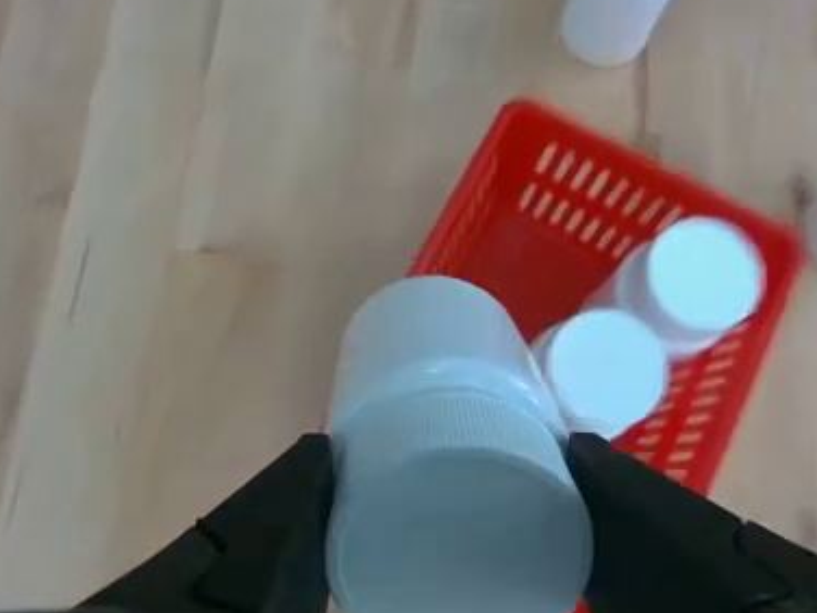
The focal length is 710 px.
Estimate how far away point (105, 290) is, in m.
0.28
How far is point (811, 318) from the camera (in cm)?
29.0
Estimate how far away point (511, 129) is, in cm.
24.7
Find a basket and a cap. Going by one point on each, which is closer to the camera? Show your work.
Basket: pixel (563, 201), depth ≈ 26.9 cm
Cap: pixel (457, 553), depth ≈ 8.9 cm
Compare the depths: 8.9 < 26.9
Closer to the camera: cap
